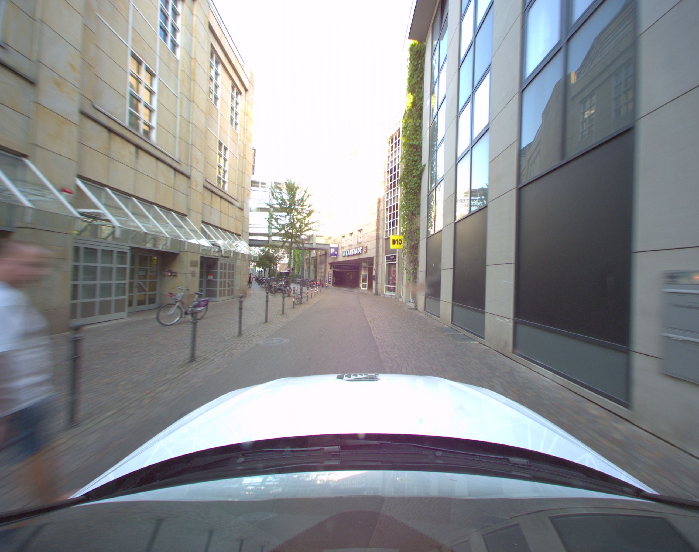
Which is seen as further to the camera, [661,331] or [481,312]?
[481,312]

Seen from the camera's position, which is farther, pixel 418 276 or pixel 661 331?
pixel 418 276

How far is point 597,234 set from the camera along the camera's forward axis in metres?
3.11

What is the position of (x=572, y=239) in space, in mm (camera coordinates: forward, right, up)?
(3497, 2915, 459)

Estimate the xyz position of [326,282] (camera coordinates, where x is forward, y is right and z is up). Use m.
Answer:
(30.79, -3.27, -0.97)

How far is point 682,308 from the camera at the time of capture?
225cm

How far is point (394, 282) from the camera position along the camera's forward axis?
20.0m

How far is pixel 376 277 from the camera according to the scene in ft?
71.3

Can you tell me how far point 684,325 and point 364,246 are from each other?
22241 mm

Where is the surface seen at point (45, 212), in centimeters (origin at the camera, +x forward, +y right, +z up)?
(501, -593, 118)

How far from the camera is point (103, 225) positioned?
8218mm

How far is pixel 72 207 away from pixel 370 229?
19.3m

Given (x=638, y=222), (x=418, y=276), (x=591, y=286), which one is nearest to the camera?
(x=638, y=222)

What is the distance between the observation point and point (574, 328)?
3.41 m

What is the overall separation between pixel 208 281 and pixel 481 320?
13611 millimetres

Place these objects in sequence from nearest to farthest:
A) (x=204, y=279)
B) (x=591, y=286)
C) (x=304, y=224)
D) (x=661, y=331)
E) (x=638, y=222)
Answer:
(x=661, y=331) → (x=638, y=222) → (x=591, y=286) → (x=204, y=279) → (x=304, y=224)

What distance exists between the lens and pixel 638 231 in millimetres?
2663

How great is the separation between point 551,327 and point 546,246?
3.96ft

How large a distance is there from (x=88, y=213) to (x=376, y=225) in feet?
58.6

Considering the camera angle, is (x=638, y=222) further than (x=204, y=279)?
No

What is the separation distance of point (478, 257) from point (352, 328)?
394cm

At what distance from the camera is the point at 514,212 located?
482cm

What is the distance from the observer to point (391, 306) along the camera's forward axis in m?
13.3
